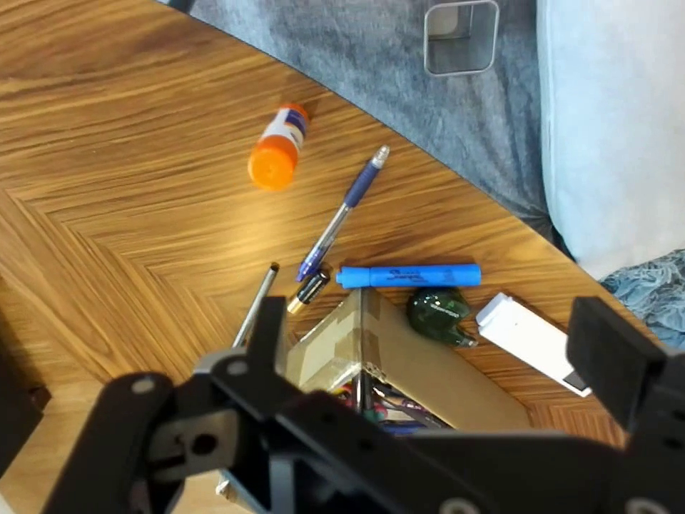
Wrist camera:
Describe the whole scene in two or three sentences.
A wooden surface with a striped grain holds a glue stick, a pen, a battery, a marker, a dark green glossy object, a white rectangular object and an open box with assorted items inside. Blue-grey fabric, a pale cushion-like item and a clear squarish container are at the upper right. Black gripper parts fill much of the bottom of the view.
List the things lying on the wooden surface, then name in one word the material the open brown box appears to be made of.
Cardboard
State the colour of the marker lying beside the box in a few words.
Bright blue
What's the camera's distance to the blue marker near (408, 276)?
43.9 centimetres
